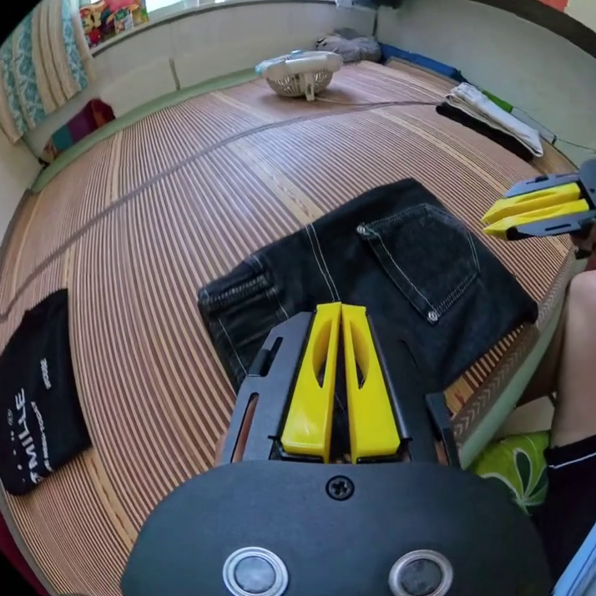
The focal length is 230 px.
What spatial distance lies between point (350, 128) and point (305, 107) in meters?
0.23

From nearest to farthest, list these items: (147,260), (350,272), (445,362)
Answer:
(445,362) → (350,272) → (147,260)

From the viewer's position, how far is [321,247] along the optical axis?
0.29 meters

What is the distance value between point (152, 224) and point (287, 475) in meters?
0.50

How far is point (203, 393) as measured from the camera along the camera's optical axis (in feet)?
0.87

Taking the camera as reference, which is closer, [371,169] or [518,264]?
[518,264]

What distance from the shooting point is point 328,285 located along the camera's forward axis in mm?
274

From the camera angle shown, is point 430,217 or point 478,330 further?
point 430,217

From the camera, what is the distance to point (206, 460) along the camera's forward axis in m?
0.23

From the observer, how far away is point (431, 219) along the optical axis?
31.1cm

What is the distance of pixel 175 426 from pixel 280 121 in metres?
0.76

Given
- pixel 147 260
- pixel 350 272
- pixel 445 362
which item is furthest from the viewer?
pixel 147 260

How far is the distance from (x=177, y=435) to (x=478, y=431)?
16.02 inches

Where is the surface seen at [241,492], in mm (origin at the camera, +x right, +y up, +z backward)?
(-16, -48, -46)

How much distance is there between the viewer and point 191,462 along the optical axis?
0.23m

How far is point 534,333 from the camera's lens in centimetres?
26.4

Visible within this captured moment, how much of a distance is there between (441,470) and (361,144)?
633 millimetres

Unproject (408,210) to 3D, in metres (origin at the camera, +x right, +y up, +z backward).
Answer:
(0.165, 0.136, -0.317)

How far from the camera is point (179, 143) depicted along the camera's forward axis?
0.58 metres

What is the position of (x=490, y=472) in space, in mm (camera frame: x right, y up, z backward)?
(366, -350, -271)

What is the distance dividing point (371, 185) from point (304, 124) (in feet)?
1.11

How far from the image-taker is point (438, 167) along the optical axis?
0.45m

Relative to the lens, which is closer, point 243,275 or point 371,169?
point 243,275
